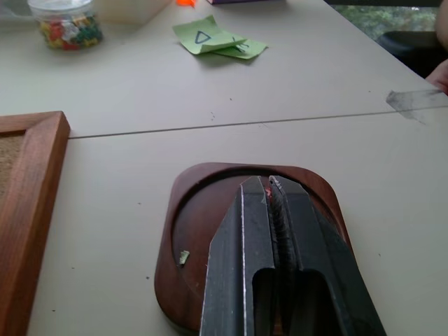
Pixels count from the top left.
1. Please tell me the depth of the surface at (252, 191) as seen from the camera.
8.0 cm
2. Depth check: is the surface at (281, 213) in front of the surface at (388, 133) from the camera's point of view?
yep
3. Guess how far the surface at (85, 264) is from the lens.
14.0 cm
